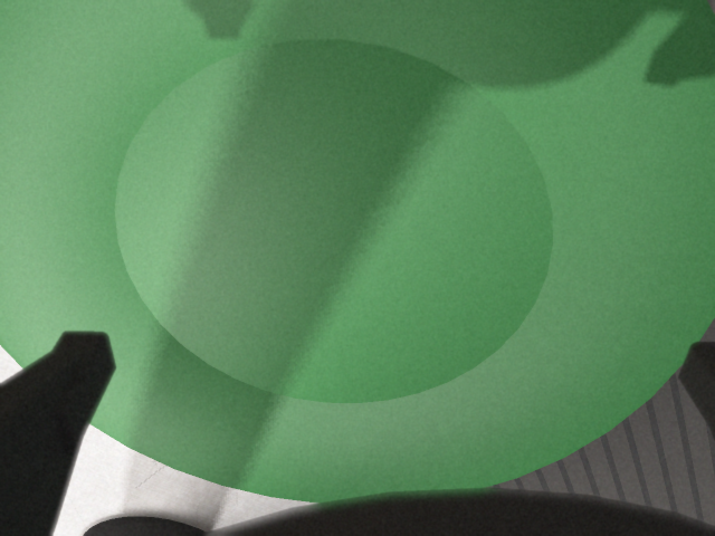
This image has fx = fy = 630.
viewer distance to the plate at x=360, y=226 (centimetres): 20.5
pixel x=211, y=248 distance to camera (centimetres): 21.4
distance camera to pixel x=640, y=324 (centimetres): 21.3
